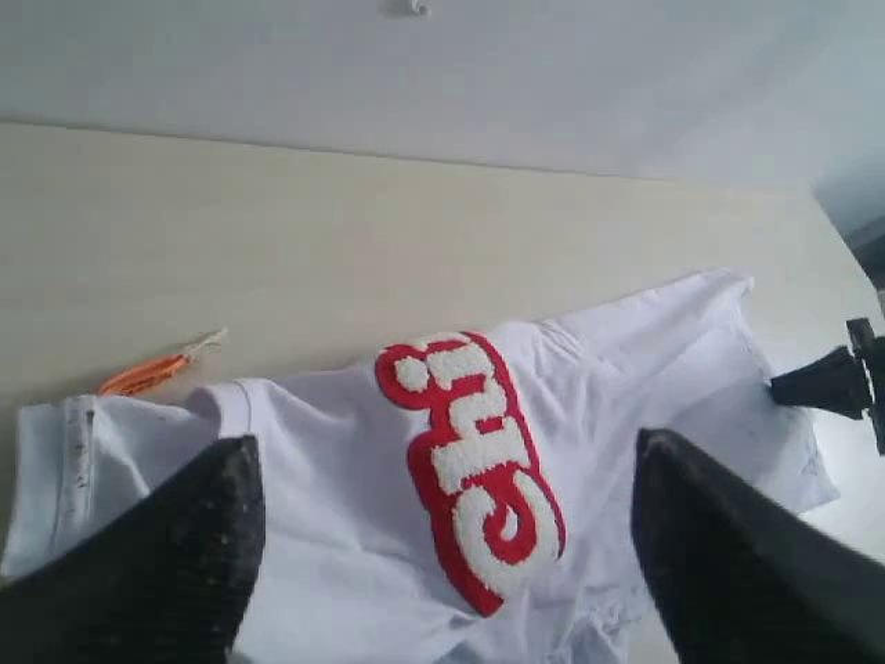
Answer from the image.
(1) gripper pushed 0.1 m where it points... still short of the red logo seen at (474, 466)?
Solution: yes
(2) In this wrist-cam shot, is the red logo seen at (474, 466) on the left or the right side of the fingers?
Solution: right
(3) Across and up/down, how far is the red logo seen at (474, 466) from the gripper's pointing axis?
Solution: right 0.019 m / down 0.158 m
